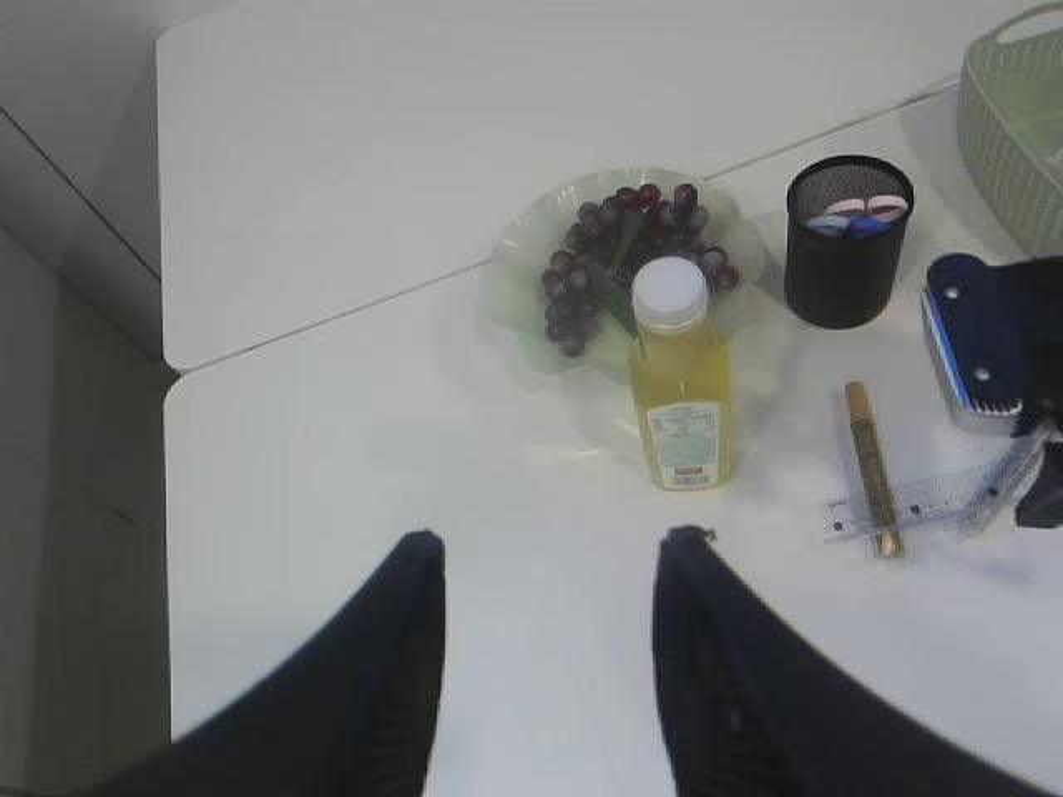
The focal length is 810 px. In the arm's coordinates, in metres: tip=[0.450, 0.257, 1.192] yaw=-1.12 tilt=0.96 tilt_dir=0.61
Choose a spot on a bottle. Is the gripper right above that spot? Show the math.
Bottle: pixel (680, 382)
Spot straight below the gripper: below the image
Error right in the image: about 0.020 m
Error up in the image: about 0.215 m
Image right, in the arm's axes = (cos(yaw), sin(yaw)) = (cos(-1.12), sin(-1.12)) = (0.436, -0.900)
Image up, in the arm's axes = (-sin(yaw), cos(yaw)) = (0.900, 0.436)
Move = error right * image right + error up * image up = 0.020 * (0.436, -0.900) + 0.215 * (0.900, 0.436) = (0.202, 0.076) m
New position = tip + move = (0.450, 0.257) + (0.202, 0.076) = (0.652, 0.333) m
Length of the move = sqrt(0.202^2 + 0.076^2) = 0.216 m
Lined up (within 0.02 m)? 0.216 >= 0.02, so no
